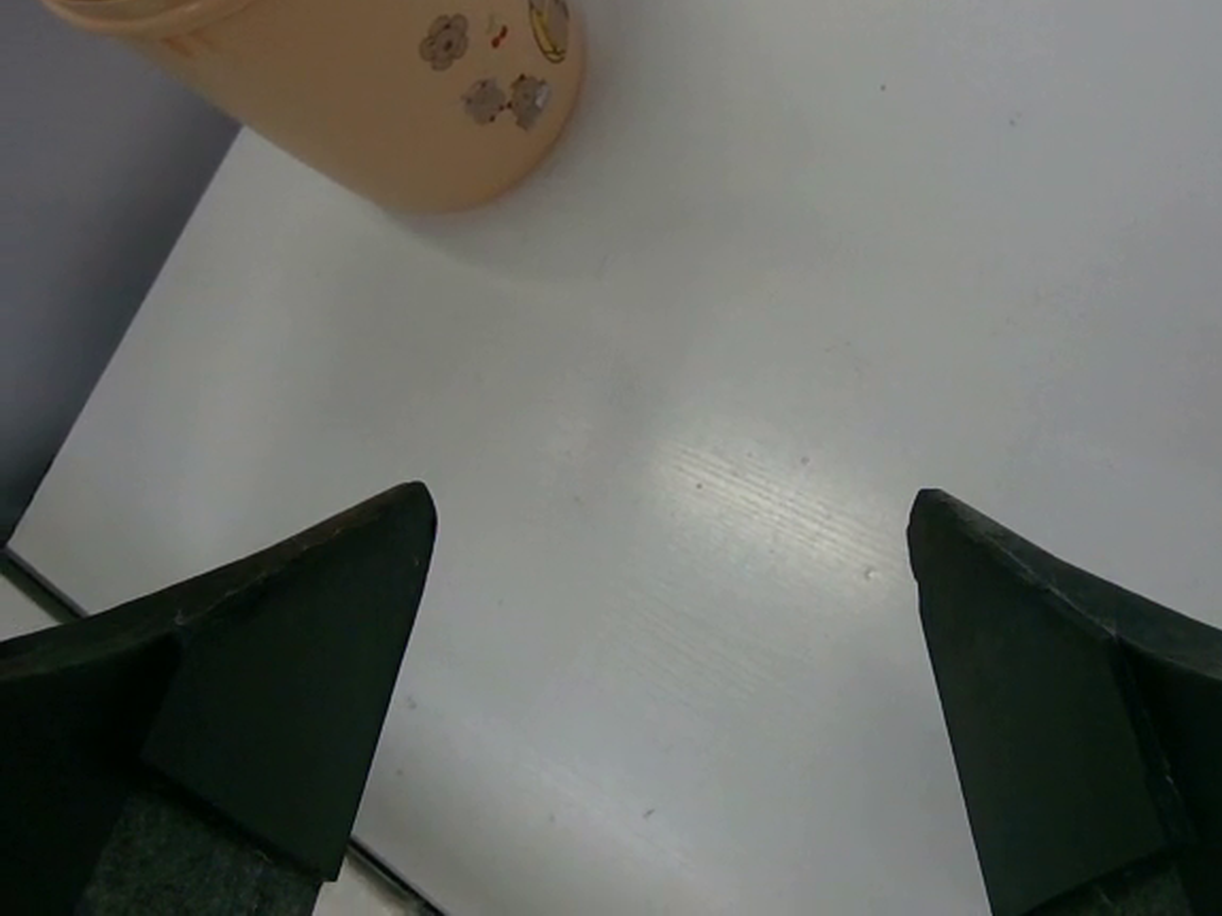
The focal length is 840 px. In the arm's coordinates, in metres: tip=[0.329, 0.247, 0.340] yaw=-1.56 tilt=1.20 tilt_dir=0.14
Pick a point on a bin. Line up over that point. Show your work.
Bin: pixel (362, 45)
Going straight down, the gripper lands at: (882, 609)
Error right in the picture ≈ -0.217 m
Error up in the picture ≈ 0.265 m
Picture right, in the arm's axes = (cos(yaw), sin(yaw)) = (cos(-1.56), sin(-1.56)) = (0.011, -1.000)
Picture up, in the arm's axes = (-sin(yaw), cos(yaw)) = (1.000, 0.011)
Move = error right * picture right + error up * picture up = -0.217 * (0.011, -1.000) + 0.265 * (1.000, 0.011) = (0.263, 0.220) m
Goal = tip + move = (0.329, 0.247) + (0.263, 0.220) = (0.592, 0.467) m
Distance to move = sqrt(0.263^2 + 0.220^2) = 0.343 m
Lined up before the move (within 0.02 m)? 0.343 >= 0.02, so no
